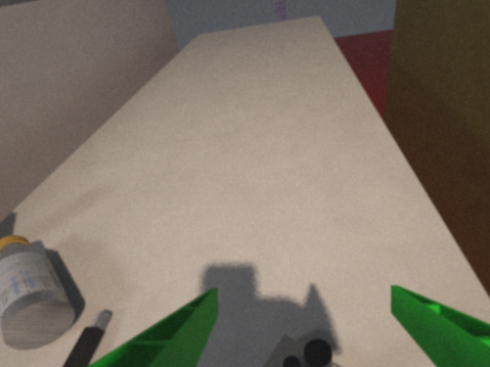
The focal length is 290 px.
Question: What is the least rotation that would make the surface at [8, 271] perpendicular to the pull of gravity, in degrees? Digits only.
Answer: 1

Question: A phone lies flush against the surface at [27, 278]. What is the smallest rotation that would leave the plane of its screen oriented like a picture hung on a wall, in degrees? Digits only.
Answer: 66

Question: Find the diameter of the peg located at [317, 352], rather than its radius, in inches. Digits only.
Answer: 0.6

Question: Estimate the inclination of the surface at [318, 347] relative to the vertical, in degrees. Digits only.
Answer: 90

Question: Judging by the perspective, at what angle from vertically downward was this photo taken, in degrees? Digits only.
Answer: 56

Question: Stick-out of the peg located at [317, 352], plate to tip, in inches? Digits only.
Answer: 2.2

